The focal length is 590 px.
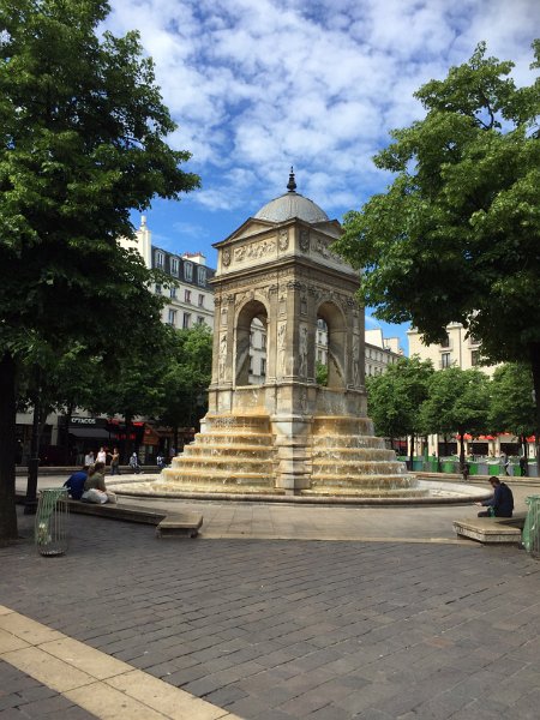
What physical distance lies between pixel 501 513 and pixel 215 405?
1319 cm

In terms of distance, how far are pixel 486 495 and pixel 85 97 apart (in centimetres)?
1791

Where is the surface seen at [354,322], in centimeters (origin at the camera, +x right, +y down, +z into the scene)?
(338, -151, 2345)

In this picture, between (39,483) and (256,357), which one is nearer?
(39,483)

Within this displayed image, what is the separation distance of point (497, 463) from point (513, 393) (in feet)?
32.7

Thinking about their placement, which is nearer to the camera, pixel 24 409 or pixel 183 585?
pixel 183 585

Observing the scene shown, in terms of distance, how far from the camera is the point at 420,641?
506 centimetres

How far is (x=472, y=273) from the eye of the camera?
35.1 ft

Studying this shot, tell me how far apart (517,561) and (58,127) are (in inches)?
401

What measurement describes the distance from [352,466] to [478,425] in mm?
30298

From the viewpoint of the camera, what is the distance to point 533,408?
132ft

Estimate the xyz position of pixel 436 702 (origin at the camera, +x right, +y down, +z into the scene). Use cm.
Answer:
(109, 225, 385)

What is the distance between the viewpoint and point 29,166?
9.16m

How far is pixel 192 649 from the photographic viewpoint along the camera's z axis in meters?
4.74

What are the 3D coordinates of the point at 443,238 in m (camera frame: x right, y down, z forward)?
(3.09, -2.17, 10.44)

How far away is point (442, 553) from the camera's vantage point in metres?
9.42

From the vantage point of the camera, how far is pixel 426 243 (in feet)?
35.0

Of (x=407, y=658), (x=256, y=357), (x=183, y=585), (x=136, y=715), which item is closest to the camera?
(x=136, y=715)

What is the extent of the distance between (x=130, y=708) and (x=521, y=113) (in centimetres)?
1239

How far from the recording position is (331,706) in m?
3.77

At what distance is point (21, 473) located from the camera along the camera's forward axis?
28578mm

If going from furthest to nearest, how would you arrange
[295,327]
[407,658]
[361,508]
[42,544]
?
1. [295,327]
2. [361,508]
3. [42,544]
4. [407,658]

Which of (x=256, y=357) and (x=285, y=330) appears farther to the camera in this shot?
(x=256, y=357)
